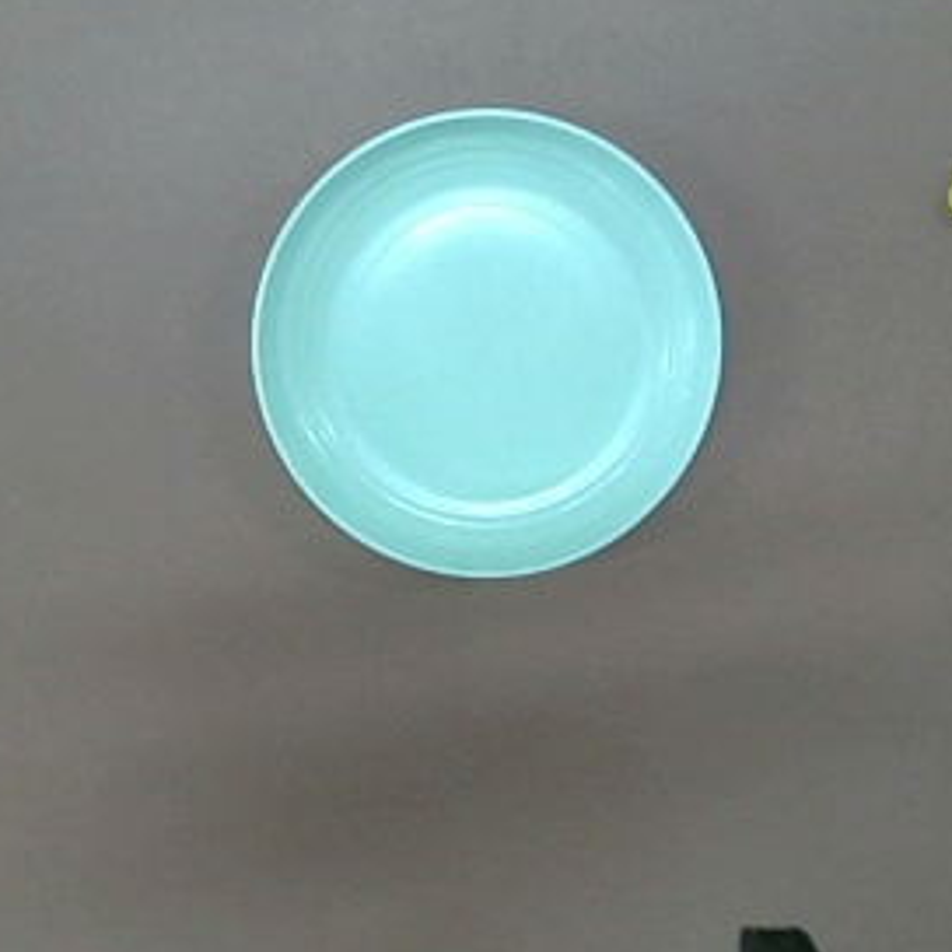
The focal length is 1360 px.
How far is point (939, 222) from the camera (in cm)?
58.3
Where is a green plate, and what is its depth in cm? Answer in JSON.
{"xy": [491, 306], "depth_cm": 58.7}
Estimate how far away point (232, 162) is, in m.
0.585
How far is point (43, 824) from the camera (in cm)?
63.3
